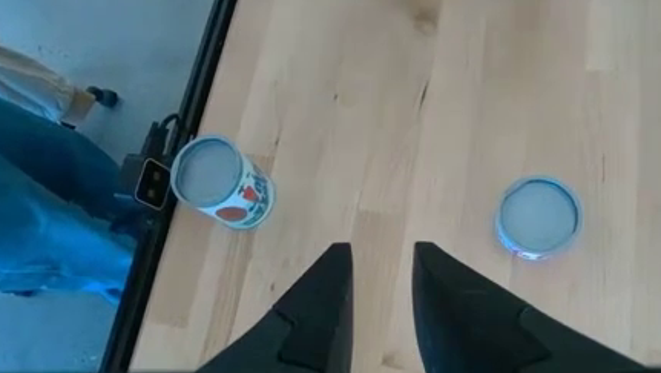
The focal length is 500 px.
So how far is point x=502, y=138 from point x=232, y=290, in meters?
0.291
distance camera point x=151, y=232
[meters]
0.515
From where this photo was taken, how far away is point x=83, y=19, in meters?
1.713
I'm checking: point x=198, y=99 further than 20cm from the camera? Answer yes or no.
Yes.
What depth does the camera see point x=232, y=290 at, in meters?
0.476
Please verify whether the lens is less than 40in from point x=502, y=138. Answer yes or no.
Yes.
